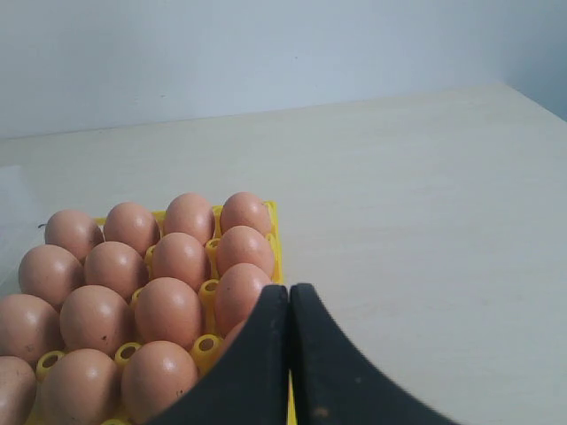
From the camera's point of view, is the spot at column 474, row 383 or the spot at column 23, row 387 farther away?
The spot at column 474, row 383.
At what distance from the camera does the spot at column 145, row 231 appear?
34.7 centimetres.
Please determine how far apart the spot at column 327, row 216 and the spot at column 359, row 134 are.
19.5 centimetres.
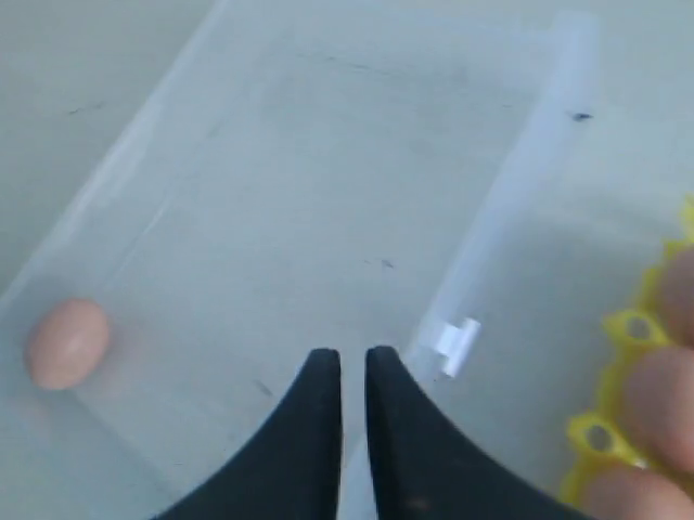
From the camera's point of view, is the spot at column 526, row 354 or the spot at column 318, row 89 farther away?
The spot at column 318, row 89.
At what distance from the camera does the spot at column 254, row 27 appear?
43.5 centimetres.
Please determine how far apart the spot at column 611, row 132 and the spot at column 410, row 405 are.
27.8 centimetres.
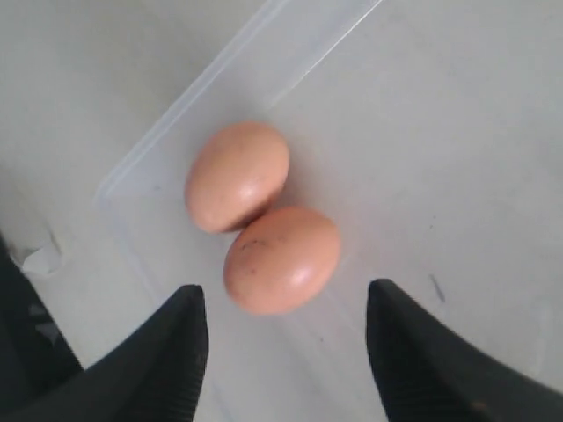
From the camera's point of view, is the spot at column 78, row 260 or the spot at column 403, row 58 farther away?
The spot at column 78, row 260.
At what distance from the camera does the spot at column 399, row 229 appear?
20.2 centimetres.
Please determine how far apart the spot at column 466, row 143 and the spot at column 547, row 134 are.
3.0 centimetres.
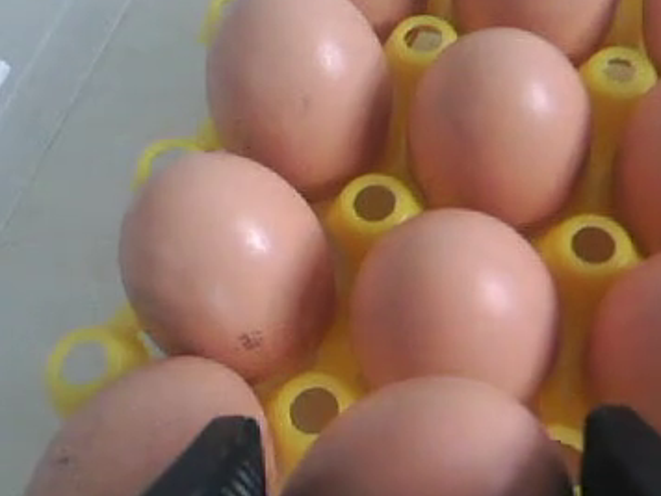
At what distance from the camera does the spot at column 190, row 266 appear?
17.3 centimetres.
Please determine how far apart the spot at column 182, row 99 and the spot at column 190, row 266 are.
11.4 centimetres.
